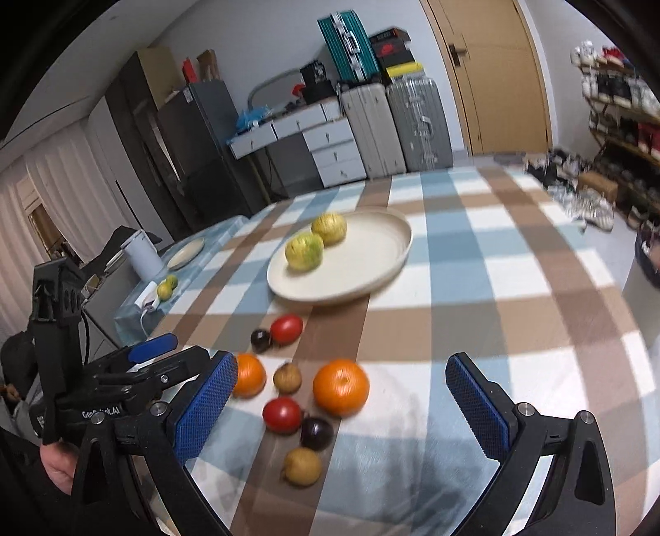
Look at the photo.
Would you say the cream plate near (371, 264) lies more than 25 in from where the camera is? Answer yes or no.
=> no
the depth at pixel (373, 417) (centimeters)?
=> approx. 17 cm
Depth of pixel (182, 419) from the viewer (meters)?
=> approx. 0.06 m
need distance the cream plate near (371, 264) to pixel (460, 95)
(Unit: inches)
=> approx. 88 in
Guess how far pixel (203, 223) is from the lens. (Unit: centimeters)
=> approx. 238 cm
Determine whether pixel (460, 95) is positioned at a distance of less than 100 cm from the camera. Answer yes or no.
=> no
